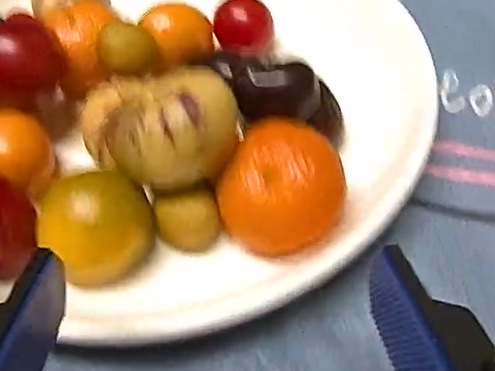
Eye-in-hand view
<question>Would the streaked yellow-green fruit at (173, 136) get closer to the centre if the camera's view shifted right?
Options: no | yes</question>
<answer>no</answer>
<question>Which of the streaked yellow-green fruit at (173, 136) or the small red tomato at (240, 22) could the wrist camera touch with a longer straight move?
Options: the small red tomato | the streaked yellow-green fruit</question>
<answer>the small red tomato</answer>
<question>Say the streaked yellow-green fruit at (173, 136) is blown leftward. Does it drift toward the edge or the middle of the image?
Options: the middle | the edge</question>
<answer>the edge</answer>
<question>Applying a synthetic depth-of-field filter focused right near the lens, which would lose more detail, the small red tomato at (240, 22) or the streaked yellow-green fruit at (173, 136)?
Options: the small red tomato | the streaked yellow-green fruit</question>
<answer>the small red tomato</answer>
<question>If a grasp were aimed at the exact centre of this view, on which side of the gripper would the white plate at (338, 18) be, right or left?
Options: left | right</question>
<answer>right</answer>
